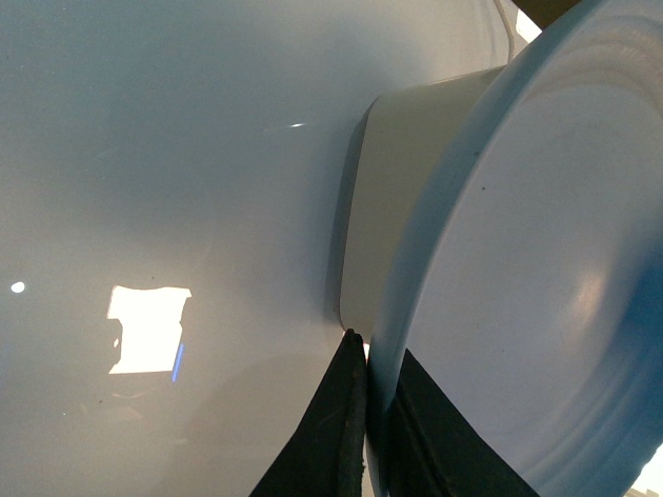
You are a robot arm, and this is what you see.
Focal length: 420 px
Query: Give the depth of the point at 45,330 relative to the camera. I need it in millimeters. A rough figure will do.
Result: Depth: 268 mm.
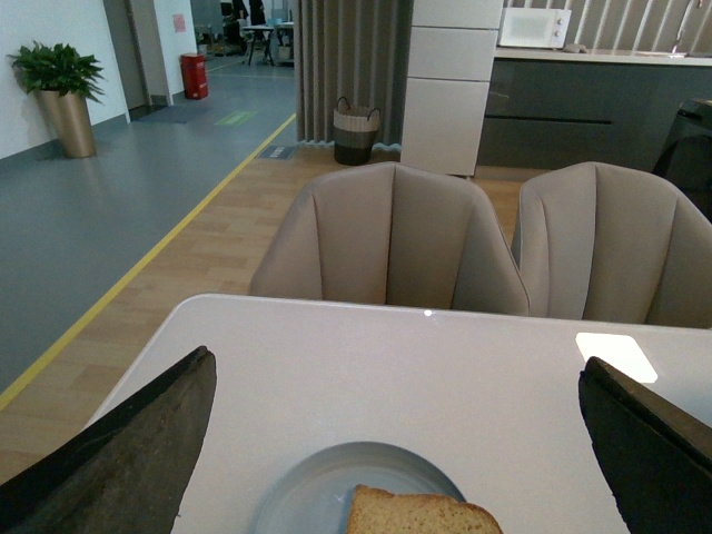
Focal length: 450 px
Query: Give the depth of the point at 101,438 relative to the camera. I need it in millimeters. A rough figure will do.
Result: Depth: 68 mm.
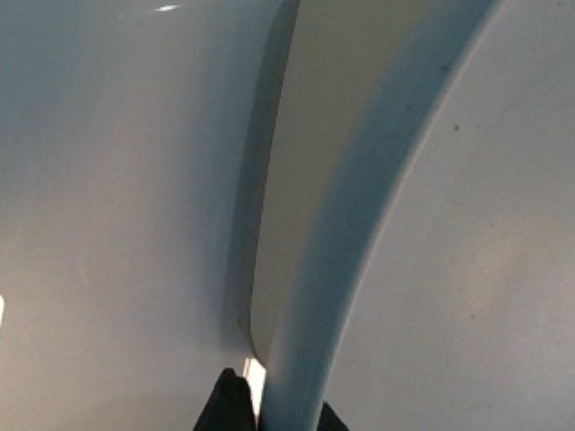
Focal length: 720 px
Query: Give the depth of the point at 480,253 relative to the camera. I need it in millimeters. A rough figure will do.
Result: Depth: 135 mm.
